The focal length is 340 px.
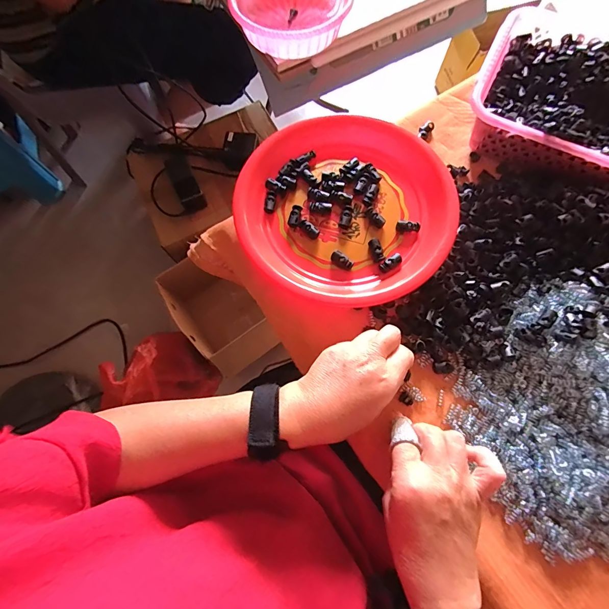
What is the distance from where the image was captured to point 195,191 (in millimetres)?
764

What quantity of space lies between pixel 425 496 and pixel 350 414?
0.084 metres

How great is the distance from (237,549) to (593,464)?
0.342 meters

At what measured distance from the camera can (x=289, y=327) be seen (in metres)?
0.395

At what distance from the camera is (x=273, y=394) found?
309 millimetres

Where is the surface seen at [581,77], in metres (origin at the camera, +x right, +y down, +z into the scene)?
(0.344, -0.282, 0.422)

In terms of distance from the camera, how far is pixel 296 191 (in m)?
0.433

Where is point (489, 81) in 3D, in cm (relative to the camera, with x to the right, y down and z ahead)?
(23.4, -28.1, 42.9)

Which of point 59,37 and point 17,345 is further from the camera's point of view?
point 17,345

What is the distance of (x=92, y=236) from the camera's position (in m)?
1.007

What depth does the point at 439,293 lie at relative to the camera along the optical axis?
384mm

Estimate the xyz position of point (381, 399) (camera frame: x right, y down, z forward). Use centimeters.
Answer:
(6.8, 8.4, 30.2)

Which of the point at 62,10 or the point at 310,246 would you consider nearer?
the point at 310,246

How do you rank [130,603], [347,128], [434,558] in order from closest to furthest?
1. [130,603]
2. [434,558]
3. [347,128]

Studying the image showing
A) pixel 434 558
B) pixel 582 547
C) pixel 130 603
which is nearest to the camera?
pixel 130 603

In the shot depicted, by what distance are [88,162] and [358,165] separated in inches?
42.91

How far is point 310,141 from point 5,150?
38.86 inches

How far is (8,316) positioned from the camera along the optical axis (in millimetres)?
914

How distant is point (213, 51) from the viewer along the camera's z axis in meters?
1.128

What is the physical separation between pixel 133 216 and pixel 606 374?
1123 millimetres

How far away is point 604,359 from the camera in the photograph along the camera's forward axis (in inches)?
13.33

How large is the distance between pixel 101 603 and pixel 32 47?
0.891 meters

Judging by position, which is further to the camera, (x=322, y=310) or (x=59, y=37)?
(x=59, y=37)
